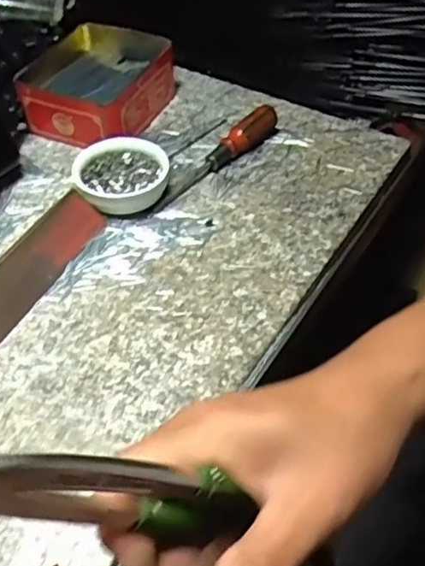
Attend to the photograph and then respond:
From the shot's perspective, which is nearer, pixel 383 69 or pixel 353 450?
pixel 353 450

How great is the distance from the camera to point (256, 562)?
0.17m

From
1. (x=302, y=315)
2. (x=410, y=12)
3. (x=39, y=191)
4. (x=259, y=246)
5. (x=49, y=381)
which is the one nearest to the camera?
(x=49, y=381)

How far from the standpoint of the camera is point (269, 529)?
0.18m

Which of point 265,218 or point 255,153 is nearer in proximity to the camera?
point 265,218

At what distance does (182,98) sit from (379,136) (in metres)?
0.19

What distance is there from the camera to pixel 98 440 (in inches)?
12.88

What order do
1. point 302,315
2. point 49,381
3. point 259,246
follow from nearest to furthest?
point 49,381 < point 302,315 < point 259,246

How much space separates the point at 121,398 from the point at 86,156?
217 mm

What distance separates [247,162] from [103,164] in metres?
0.12

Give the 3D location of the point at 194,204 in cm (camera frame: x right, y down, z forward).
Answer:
(-1.4, -6.2, 47.2)

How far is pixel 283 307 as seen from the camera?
0.40m

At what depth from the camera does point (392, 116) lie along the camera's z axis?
0.55 m

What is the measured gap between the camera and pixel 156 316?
0.39 m

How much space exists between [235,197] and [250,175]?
3.1 cm

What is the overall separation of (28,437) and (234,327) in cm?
14.6

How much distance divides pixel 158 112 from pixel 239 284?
24.8 cm

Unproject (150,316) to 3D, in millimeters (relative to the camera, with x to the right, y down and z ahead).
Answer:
(-41, 23, 392)

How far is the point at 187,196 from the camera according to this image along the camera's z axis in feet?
1.57

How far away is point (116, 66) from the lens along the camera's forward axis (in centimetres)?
59.4

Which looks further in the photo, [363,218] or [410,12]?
[410,12]

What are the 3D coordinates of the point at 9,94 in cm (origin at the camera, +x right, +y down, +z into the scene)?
(-17.9, -16.6, 53.1)

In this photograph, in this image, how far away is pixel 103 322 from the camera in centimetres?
38.9
